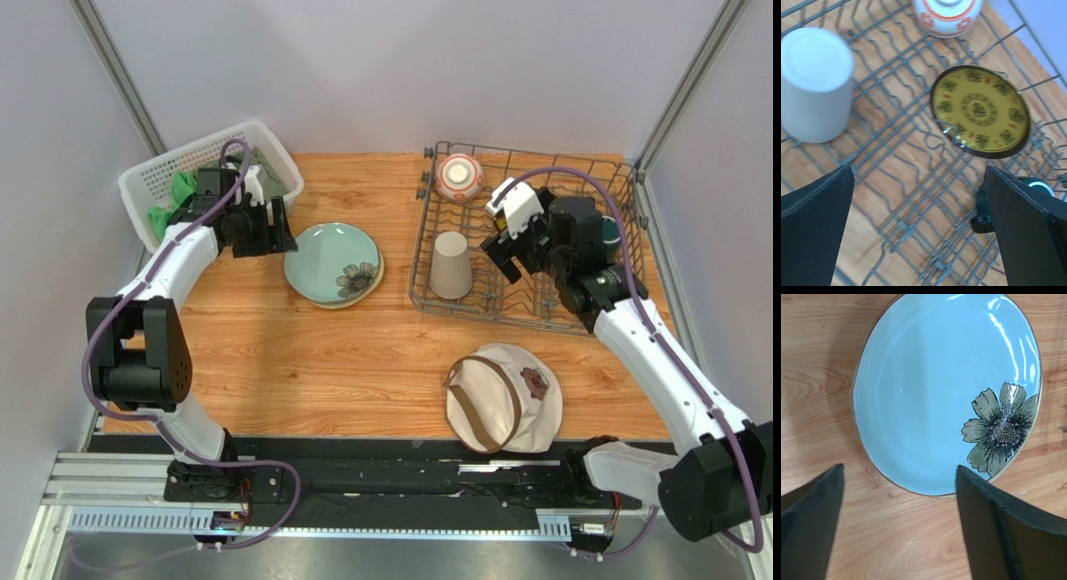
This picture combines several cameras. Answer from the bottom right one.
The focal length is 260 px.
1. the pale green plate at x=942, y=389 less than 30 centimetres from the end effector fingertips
yes
